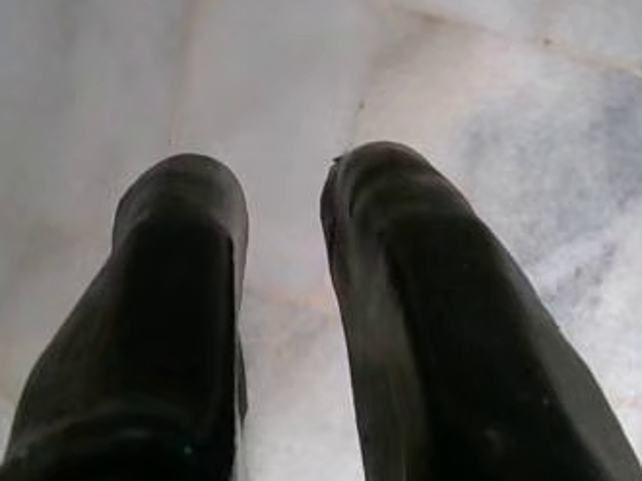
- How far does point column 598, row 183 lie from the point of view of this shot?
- approximately 656 millimetres
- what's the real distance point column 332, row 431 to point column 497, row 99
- approximately 305 millimetres
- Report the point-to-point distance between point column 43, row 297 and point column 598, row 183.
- approximately 469 millimetres
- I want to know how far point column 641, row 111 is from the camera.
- approximately 654 millimetres
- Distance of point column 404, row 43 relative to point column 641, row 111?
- approximately 200 millimetres
